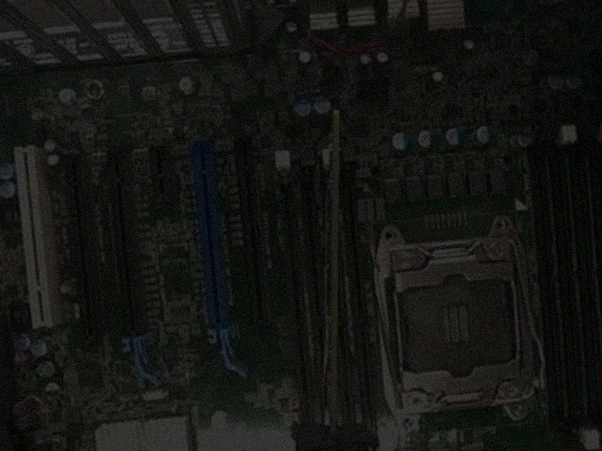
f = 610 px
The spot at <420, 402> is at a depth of thirty centimetres.
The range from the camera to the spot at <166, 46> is twenty-nine centimetres.
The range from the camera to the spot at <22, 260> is thirty centimetres.
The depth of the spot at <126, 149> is thirty centimetres.
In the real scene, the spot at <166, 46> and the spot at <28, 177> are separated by nine centimetres, point to point.
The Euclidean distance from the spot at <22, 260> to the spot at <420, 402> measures twenty-one centimetres.
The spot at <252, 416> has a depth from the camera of thirty centimetres.
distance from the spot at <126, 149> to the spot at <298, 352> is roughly thirteen centimetres
